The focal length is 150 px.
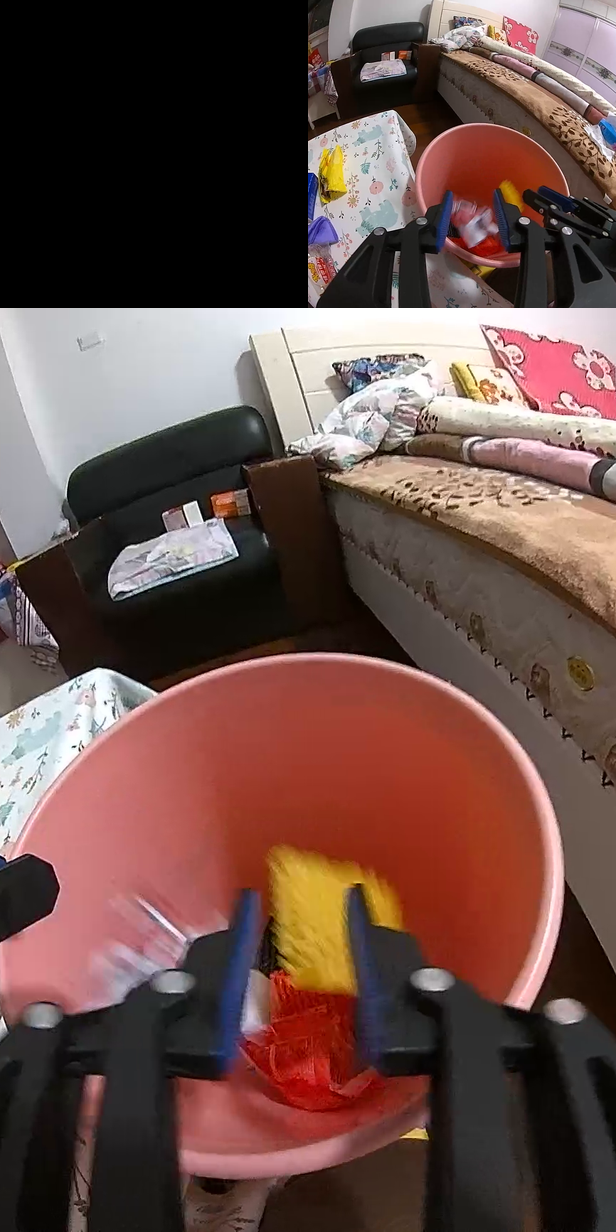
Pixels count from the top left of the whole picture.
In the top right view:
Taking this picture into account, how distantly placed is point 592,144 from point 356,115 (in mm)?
1507

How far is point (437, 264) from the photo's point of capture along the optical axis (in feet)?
0.404

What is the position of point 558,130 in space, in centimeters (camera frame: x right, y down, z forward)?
(30.4, -7.6, 38.7)

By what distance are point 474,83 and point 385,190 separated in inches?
28.37

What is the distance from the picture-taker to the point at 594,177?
0.286 m

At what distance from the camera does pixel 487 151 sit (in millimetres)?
272

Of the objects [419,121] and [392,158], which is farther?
[419,121]

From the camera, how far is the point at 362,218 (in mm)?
142

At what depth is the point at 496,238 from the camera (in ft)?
0.821

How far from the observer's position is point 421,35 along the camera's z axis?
3.726 feet

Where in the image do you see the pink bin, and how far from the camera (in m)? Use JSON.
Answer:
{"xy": [449, 147], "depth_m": 0.227}

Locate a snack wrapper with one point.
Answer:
(321, 271)

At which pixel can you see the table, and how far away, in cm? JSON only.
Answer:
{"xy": [382, 147], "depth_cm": 22.3}

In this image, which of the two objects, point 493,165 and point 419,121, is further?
point 419,121

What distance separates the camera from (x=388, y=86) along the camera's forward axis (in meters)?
0.945

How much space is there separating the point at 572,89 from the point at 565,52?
2.367m

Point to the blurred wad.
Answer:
(476, 224)

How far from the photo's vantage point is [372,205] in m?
0.158

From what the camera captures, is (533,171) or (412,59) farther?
(412,59)

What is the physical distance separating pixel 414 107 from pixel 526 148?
1.139 meters

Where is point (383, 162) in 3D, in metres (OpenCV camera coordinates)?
(-0.123, 0.012, 0.205)
